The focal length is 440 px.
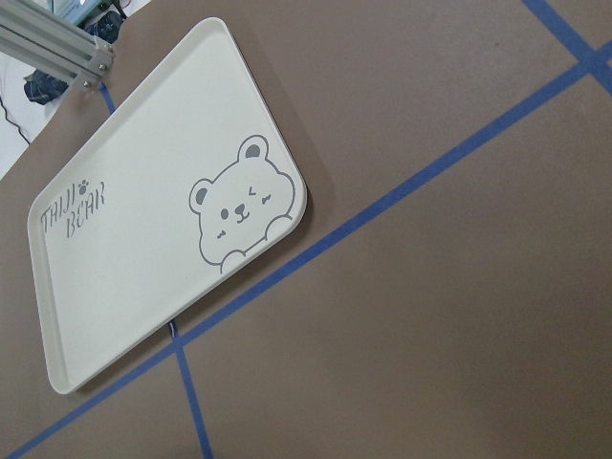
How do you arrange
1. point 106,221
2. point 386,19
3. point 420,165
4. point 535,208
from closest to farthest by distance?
point 535,208 < point 420,165 < point 386,19 < point 106,221

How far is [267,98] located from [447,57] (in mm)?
164

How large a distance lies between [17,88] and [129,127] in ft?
2.083

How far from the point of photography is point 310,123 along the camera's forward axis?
1.240ft

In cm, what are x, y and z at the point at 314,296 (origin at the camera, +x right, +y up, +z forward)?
(0.5, -5.4, 34.6)

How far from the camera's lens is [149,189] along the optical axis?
0.476 meters

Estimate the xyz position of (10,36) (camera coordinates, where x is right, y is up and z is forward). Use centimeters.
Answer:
(-32.9, 21.2, 48.7)

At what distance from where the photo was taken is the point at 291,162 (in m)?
0.372

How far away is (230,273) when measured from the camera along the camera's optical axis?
1.253 feet

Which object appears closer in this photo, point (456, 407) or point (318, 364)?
point (456, 407)

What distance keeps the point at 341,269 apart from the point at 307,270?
0.031 metres

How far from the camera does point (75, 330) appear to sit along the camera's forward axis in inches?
19.80

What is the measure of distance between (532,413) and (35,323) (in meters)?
0.556

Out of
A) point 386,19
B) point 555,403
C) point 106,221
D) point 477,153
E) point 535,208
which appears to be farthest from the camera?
point 106,221

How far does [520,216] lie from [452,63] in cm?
12.2

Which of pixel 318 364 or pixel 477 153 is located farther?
pixel 318 364

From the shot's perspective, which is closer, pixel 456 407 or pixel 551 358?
pixel 551 358

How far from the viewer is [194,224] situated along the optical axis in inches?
16.91

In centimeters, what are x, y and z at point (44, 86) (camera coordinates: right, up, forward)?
(-48.0, 25.9, 80.5)

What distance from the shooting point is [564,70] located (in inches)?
10.97

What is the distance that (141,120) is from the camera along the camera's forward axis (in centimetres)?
50.8

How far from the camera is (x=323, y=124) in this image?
371 mm

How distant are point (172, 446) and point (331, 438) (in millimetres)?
165
